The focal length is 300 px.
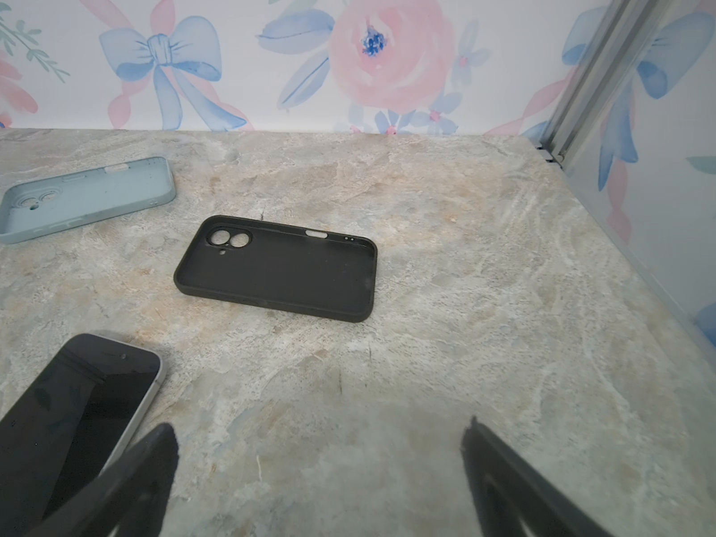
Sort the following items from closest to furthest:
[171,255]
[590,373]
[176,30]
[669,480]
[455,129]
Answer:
1. [669,480]
2. [590,373]
3. [171,255]
4. [176,30]
5. [455,129]

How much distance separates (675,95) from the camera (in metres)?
0.322

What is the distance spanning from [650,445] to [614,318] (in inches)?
3.24

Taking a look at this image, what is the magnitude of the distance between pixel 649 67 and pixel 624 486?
1.226ft

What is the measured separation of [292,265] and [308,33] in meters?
0.272

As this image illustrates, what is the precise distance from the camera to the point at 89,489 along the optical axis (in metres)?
0.061

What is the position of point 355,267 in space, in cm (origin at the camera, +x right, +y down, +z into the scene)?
(-0.4, 0.0, 23.9)

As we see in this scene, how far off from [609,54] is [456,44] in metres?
0.161

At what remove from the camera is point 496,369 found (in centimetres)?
20.4

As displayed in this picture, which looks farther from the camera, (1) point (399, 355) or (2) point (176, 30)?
(2) point (176, 30)

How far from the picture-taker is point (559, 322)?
0.765ft

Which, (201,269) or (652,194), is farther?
(652,194)

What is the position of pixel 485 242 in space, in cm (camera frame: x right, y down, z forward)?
(10.9, -2.1, 28.1)

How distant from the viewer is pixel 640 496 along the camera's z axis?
17.0 cm

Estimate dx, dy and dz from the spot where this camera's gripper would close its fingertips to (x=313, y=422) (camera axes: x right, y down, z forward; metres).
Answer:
(-0.013, 0.032, 0.077)

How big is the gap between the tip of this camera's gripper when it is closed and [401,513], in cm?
9.0

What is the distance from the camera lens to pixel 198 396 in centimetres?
17.0

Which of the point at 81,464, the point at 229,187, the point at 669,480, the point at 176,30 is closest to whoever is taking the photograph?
the point at 81,464

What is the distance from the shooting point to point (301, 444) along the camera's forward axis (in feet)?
0.534

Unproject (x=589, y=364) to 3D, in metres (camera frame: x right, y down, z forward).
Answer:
(0.147, 0.058, 0.215)

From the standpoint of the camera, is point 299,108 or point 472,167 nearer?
point 472,167

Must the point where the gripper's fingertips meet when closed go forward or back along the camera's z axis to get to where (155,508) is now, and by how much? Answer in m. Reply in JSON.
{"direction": "back", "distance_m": 0.018}

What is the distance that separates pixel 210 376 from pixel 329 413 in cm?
7.7

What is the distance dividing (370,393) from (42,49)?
52.2cm

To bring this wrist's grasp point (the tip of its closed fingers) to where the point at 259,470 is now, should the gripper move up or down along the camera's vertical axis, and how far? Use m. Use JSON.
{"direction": "down", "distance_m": 0.049}

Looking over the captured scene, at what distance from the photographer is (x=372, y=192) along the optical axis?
0.313m

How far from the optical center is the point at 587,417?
0.192 metres
